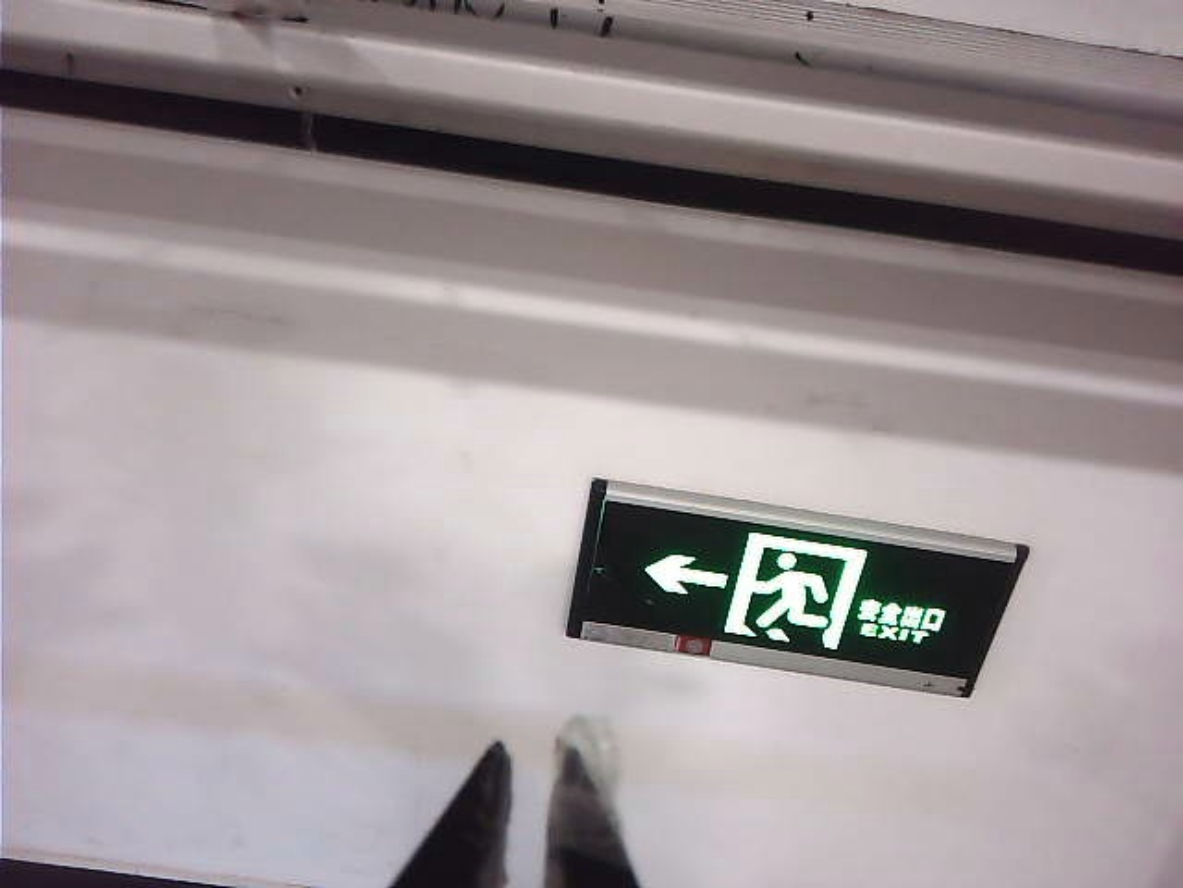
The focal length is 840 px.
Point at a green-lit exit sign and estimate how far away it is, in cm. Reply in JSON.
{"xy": [692, 574], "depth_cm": 75.5}
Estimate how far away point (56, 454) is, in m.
0.723
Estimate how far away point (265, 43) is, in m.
0.286
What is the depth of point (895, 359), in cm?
67.9
